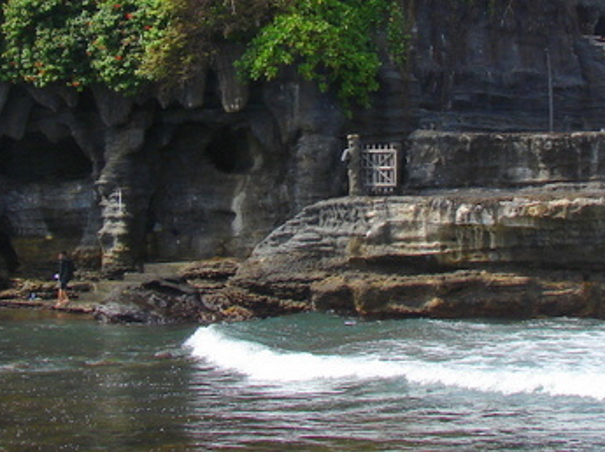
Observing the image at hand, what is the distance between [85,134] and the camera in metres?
25.4

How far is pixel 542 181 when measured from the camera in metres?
20.3

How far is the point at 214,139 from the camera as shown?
25.6 metres

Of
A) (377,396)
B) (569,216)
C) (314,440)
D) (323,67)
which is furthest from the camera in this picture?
(323,67)

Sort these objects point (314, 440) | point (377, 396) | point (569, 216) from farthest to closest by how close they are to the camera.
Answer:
1. point (569, 216)
2. point (377, 396)
3. point (314, 440)

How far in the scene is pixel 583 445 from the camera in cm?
859

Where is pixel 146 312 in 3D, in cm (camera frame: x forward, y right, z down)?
(2194, -303, 167)

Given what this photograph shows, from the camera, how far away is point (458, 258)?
60.9 feet

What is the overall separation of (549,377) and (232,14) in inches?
509

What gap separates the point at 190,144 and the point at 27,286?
491 cm

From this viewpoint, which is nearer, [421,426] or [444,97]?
[421,426]

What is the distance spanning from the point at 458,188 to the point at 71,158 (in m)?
11.3

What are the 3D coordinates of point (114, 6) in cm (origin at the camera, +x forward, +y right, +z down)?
(2363, -403, -474)

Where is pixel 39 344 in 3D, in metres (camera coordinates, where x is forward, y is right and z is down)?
(17.54, -4.06, 1.81)

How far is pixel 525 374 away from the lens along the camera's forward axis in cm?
1187

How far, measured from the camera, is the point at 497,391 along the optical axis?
1131 centimetres

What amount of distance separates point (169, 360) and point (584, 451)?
25.0ft

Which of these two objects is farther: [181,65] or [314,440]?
[181,65]

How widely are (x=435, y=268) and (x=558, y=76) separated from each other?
9.29 m

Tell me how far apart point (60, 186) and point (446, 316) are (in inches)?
461

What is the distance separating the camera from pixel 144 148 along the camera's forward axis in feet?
82.4

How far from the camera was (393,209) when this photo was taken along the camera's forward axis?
1914cm
